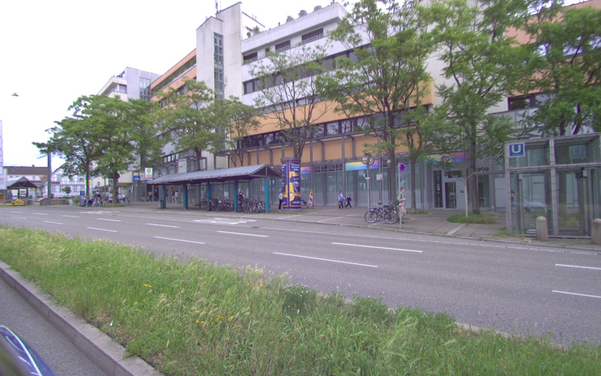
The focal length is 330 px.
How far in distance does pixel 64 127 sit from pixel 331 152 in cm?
3105

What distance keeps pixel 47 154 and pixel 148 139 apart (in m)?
14.3

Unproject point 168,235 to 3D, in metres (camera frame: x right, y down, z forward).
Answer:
(-5.37, 1.87, 13.33)

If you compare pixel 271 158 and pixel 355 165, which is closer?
pixel 355 165

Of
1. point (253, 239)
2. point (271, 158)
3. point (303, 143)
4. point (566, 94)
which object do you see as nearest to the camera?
point (253, 239)

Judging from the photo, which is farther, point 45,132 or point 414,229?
point 45,132

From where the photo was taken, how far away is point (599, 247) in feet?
33.3

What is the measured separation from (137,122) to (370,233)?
114ft

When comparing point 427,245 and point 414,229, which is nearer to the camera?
point 427,245

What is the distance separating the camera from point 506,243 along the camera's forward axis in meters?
11.5

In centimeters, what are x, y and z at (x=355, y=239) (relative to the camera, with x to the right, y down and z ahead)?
(209, 191, 1279)

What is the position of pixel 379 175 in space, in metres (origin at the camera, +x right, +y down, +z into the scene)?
(6.53, -1.03, 27.88)

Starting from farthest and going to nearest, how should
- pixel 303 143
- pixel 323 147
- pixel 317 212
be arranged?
pixel 323 147
pixel 303 143
pixel 317 212

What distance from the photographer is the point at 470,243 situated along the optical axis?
468 inches

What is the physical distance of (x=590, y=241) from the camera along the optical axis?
35.8 ft

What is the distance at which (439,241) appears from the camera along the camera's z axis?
12212 mm

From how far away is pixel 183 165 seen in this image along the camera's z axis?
41605 mm

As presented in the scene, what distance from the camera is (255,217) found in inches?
915

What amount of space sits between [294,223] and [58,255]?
46.9 feet

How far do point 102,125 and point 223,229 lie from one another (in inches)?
1017

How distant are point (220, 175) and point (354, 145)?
13.1 meters

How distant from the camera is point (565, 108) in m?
13.3

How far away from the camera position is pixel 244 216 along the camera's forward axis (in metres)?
24.0
